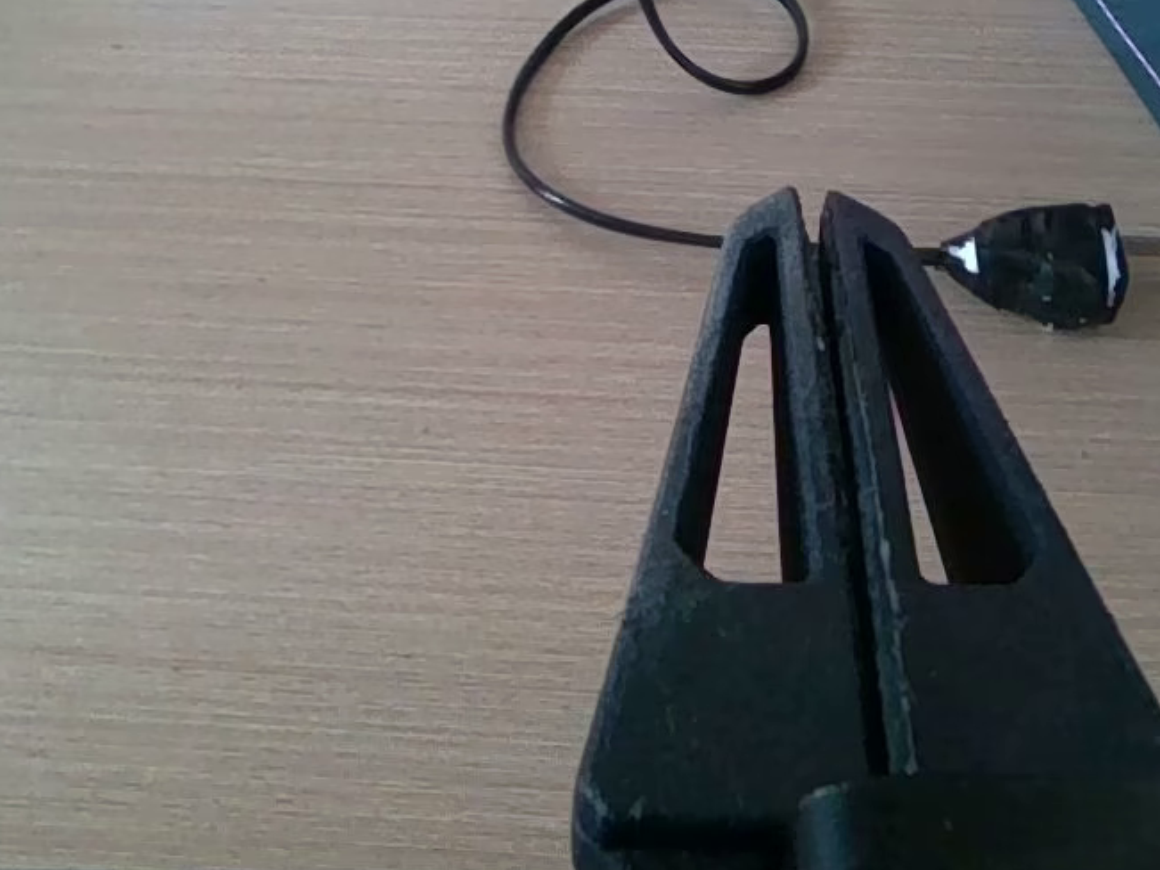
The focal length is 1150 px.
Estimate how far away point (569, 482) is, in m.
0.265
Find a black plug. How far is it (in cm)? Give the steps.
Position in the image: (1059, 262)
Edges: (1018, 209), (1028, 319)
Size in the image = √((1028 - 1018)² + (319 - 209)²) = 110 px
Real size ≈ 2.8 cm
Distance from the camera = focal length × real size / size in the image = 1150 × 2.8 / 110 = 29.3 cm
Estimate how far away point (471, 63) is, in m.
0.370
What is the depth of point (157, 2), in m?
0.390
